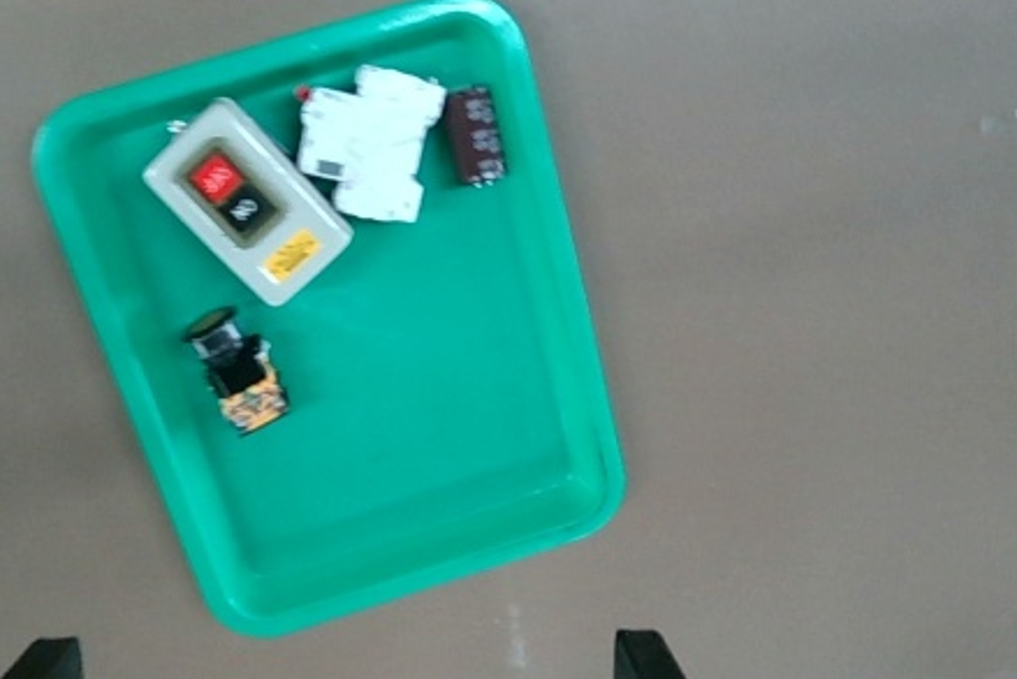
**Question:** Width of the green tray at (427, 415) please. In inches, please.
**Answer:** Approx. 10.4 inches

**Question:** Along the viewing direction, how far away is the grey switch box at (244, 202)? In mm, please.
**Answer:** Approx. 452 millimetres

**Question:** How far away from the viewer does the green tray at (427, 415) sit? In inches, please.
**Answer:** Approx. 21.6 inches

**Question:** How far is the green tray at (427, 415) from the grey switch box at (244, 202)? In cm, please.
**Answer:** Approx. 17.9 centimetres

